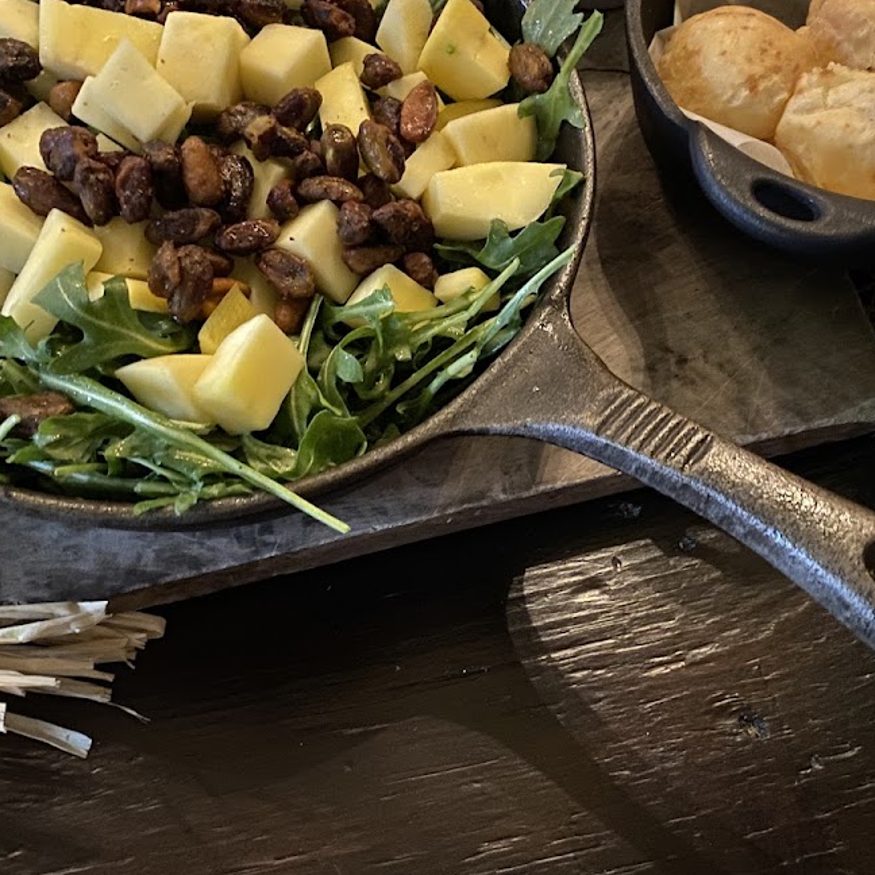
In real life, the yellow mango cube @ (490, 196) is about 3.6 centimetres long.
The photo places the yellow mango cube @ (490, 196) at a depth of 43.4 centimetres.
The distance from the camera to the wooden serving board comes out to 47.9 centimetres.
